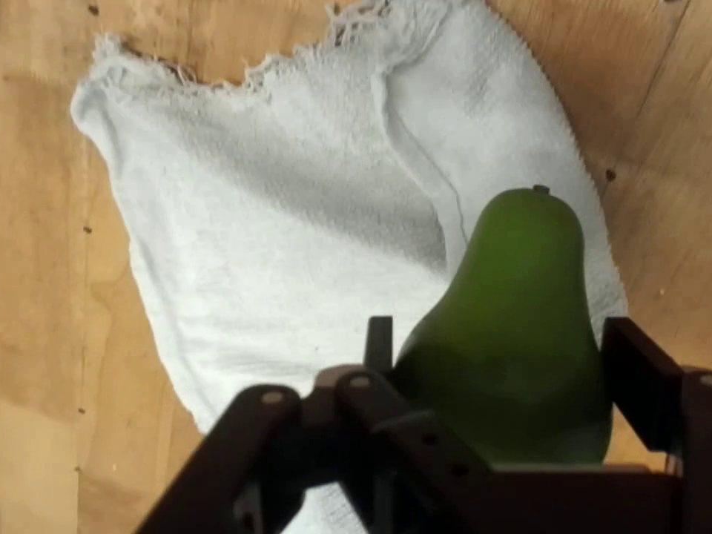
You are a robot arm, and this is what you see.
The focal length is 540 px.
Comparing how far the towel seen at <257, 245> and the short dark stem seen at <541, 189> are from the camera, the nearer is the short dark stem.
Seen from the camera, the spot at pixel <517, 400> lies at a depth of thirteen centimetres.
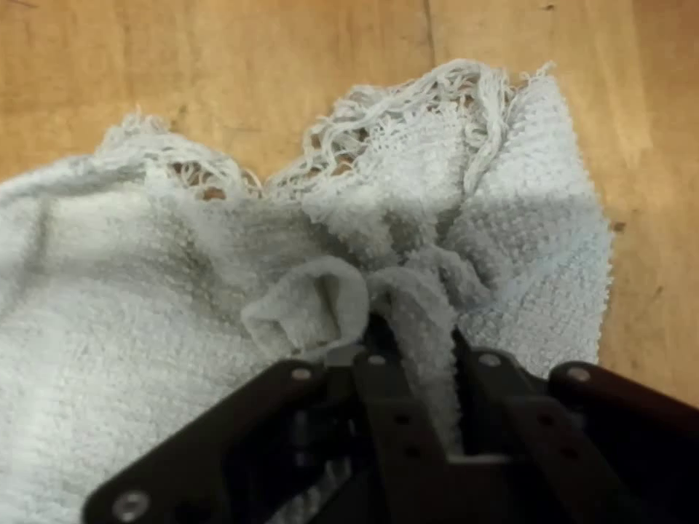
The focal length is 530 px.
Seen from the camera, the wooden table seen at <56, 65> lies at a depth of seventeen centimetres.
